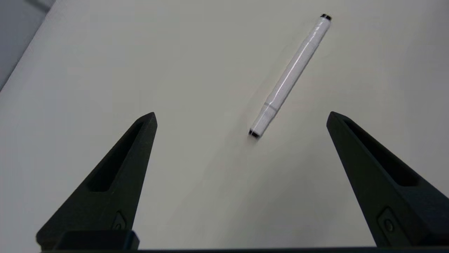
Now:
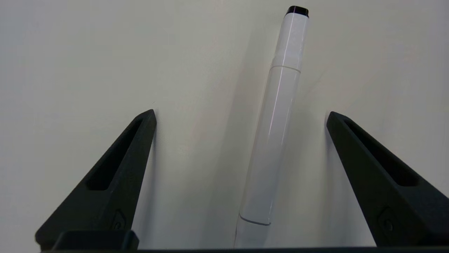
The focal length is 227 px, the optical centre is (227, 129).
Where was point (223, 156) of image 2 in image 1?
[266, 79]
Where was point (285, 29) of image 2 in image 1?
[317, 24]
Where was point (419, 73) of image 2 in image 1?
[387, 67]
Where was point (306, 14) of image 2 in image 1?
[329, 20]
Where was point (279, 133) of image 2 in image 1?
[296, 72]
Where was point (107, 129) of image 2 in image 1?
[217, 51]
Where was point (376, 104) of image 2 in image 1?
[355, 77]
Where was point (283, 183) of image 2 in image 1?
[291, 100]
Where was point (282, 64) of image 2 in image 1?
[309, 41]
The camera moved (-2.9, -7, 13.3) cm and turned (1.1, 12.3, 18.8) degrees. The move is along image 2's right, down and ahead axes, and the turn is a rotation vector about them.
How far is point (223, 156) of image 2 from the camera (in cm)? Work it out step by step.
Same point in image 1: (266, 79)
Lens distortion: small
With the camera's turn undone = (266, 79) rotated by (-1.1, -12.3, -18.8) degrees = (200, 82)
Parallax in y = 82 - 156 = -74 px
Pixels from centre = 82 - 129 = -47 px
Depth = (focal length * move down - pixels from centre * move ahead) / parallax = (227 * (-7) - (-47) * 13.3) / (-74) = (-1589 - (-625.1)) / (-74) = -963.9 / (-74) = 13.0 cm
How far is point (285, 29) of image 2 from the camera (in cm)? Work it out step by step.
Same point in image 1: (317, 24)
Lens distortion: small
With the camera's turn undone = (317, 24) rotated by (-1.1, -12.3, -18.8) degrees = (229, 19)
Parallax in x = 229 - 285 = -56 px
Pixels from centre = 229 - 227 = 2 px
Depth = (focal length * move right - pixels from centre * move ahead) / parallax = (227 * (-2.9) - 2 * 13.3) / (-56) = (-658.3 - 26.6) / (-56) = -684.9 / (-56) = 12.2 cm
